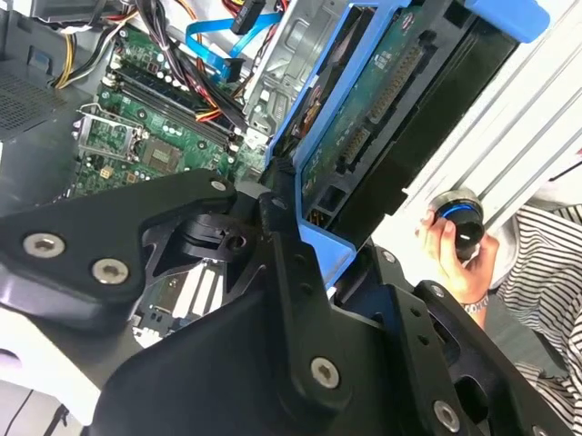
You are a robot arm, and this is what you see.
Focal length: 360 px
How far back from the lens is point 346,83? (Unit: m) About 0.127 m.
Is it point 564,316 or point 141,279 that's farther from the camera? Point 564,316 sits farther back.
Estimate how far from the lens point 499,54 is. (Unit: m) Point 499,54 sits about 0.096 m away.
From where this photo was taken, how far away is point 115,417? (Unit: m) 0.050 m, roughly.
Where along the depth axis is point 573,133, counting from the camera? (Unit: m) 0.430 m from the camera.
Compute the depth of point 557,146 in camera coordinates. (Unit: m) The depth is 0.440 m.
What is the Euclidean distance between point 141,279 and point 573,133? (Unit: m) That's roughly 0.531 m.
